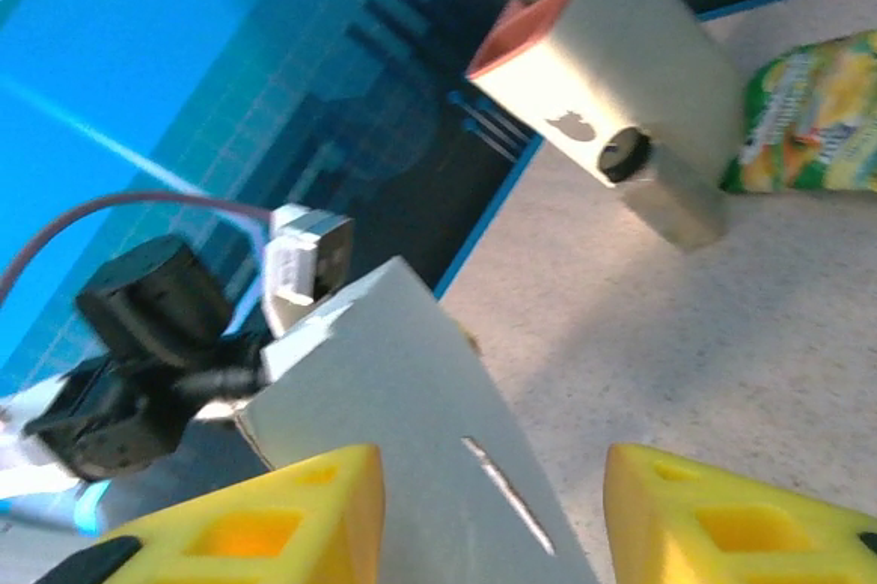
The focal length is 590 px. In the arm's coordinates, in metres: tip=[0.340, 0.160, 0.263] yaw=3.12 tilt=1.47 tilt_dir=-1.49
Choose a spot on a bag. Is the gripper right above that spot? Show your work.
Bag: pixel (844, 113)
Where the gripper would land: below the picture
Offset right in the picture ≈ 0.111 m
Offset up in the picture ≈ 0.298 m
Picture right, in the arm's axes = (cos(yaw), sin(yaw)) = (cos(3.12), sin(3.12)) = (-1.000, 0.022)
Picture up, in the arm's axes = (-sin(yaw), cos(yaw)) = (-0.022, -1.000)
Move = offset right * picture right + offset up * picture up = 0.111 * (-1.000, 0.022) + 0.298 * (-0.022, -1.000) = (-0.118, -0.296) m
Target = tip + move = (0.340, 0.160) + (-0.118, -0.296) = (0.222, -0.136) m
Length of the move = sqrt((-0.118)^2 + (-0.296)^2) = 0.319 m
Lined up (within 0.02 m)? 0.319 >= 0.02, so no
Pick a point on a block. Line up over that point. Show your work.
Block: pixel (618, 68)
Where the gripper would land: below the picture
Offset right in the picture ≈ 0.026 m
Offset up in the picture ≈ 0.376 m
Picture right, in the arm's axes = (cos(yaw), sin(yaw)) = (cos(3.12), sin(3.12)) = (-1.000, 0.022)
Picture up, in the arm's axes = (-sin(yaw), cos(yaw)) = (-0.022, -1.000)
Move = offset right * picture right + offset up * picture up = 0.026 * (-1.000, 0.022) + 0.376 * (-0.022, -1.000) = (-0.034, -0.375) m
Target = tip + move = (0.340, 0.160) + (-0.034, -0.375) = (0.306, -0.215) m
Length of the move = sqrt((-0.034)^2 + (-0.375)^2) = 0.377 m
Already lined up (within 0.02 m)? 0.377 >= 0.02, so no
